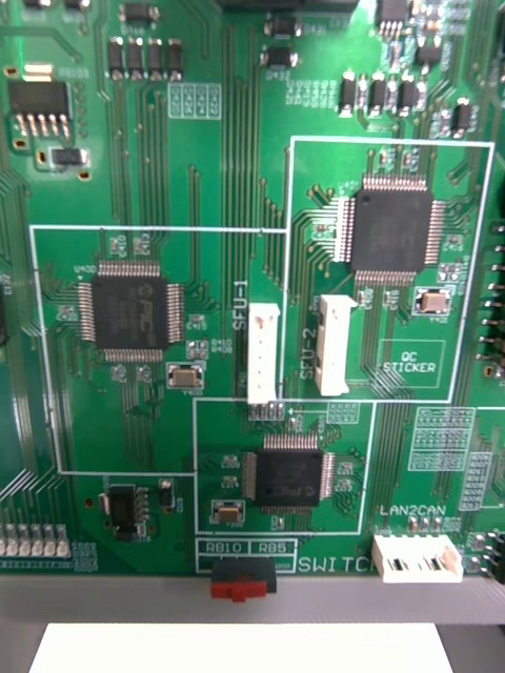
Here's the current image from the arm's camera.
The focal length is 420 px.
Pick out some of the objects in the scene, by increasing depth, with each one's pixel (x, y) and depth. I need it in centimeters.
1. white rectangular label: [186, 101], 4.7 cm
2. green circuit board: [253, 253], 5.3 cm
3. white rectangular label: [338, 412], 5.9 cm
4. white rectangular label: [442, 436], 6.1 cm
5. white rectangular label: [479, 464], 6.2 cm
6. white rectangular label: [283, 551], 6.7 cm

